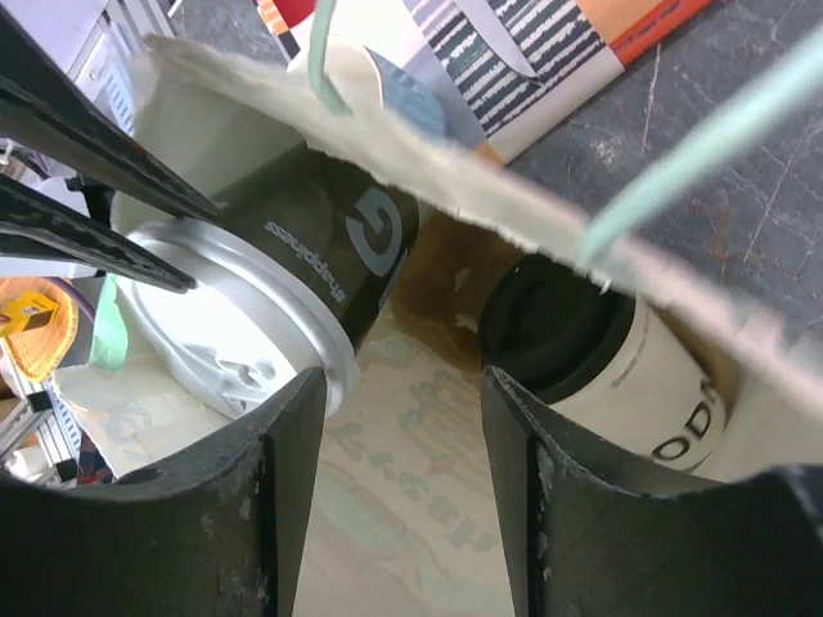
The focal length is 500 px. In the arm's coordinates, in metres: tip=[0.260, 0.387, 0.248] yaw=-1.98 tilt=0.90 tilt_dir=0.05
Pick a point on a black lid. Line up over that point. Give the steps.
Black lid: pixel (549, 328)
Going straight down, the gripper lands at: (512, 335)
Gap right in the image ≈ 0.019 m
Gap up in the image ≈ 0.005 m
Image right, in the arm's axes = (cos(yaw), sin(yaw)) = (cos(-1.98), sin(-1.98)) = (-0.398, -0.917)
Image up, in the arm's axes = (-sin(yaw), cos(yaw)) = (0.917, -0.398)
Move = gap right · image right + gap up · image up = 0.019 · (-0.398, -0.917) + 0.005 · (0.917, -0.398) = (-0.003, -0.019) m
New position = tip + move = (0.260, 0.387) + (-0.003, -0.019) = (0.257, 0.368) m
Length of the move = √((-0.003)² + (-0.019)²) = 0.019 m
Lined up before moving (within 0.02 m)? 0.019 < 0.02, so yes
